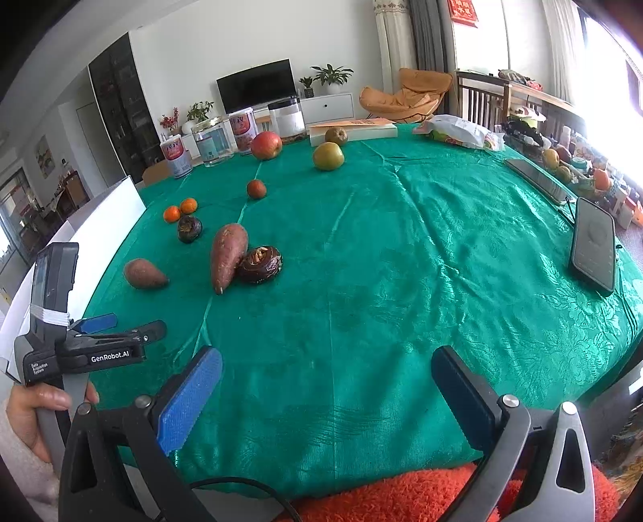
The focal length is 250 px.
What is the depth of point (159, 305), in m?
0.24
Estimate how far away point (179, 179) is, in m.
0.56
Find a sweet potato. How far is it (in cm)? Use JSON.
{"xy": [231, 240], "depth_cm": 24.2}
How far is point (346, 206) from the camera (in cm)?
31.4
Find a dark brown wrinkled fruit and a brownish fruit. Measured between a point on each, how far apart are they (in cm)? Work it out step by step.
Dark brown wrinkled fruit: at (260, 265), depth ≈ 23.1 cm
Brownish fruit: at (257, 191), depth ≈ 35.5 cm
Offset in the image plane ≈ 12.7 cm
Depth offset = 35.5 - 23.1 = 12.4 cm
Distance = √(offset in the image plane² + depth offset²) = √(12.7² + 12.4²) = 17.7 cm
